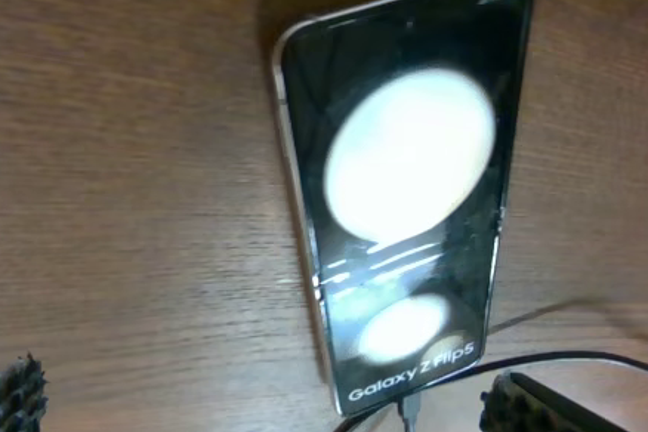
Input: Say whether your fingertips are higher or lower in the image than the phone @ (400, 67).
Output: lower
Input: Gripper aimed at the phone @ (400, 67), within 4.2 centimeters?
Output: no
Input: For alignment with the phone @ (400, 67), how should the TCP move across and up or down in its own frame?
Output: right: 3 centimeters; up: 5 centimeters
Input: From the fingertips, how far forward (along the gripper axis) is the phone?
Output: approx. 6 centimeters
